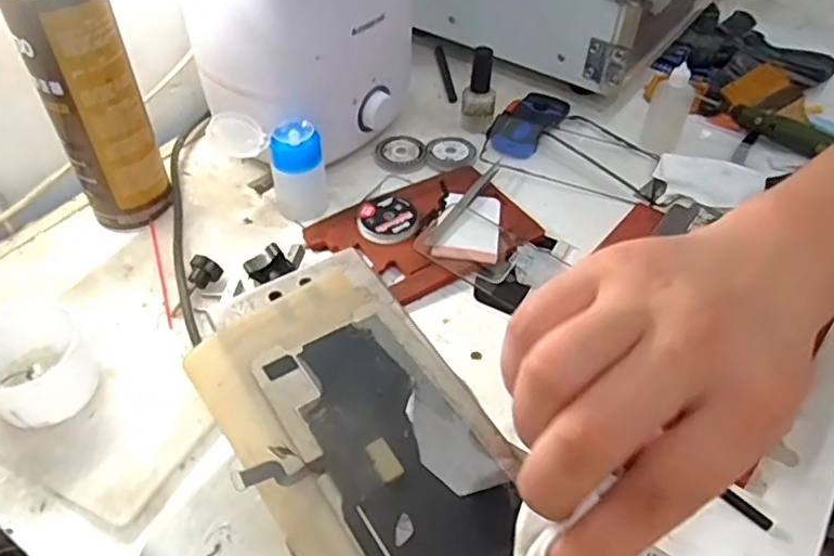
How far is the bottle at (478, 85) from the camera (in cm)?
60.9
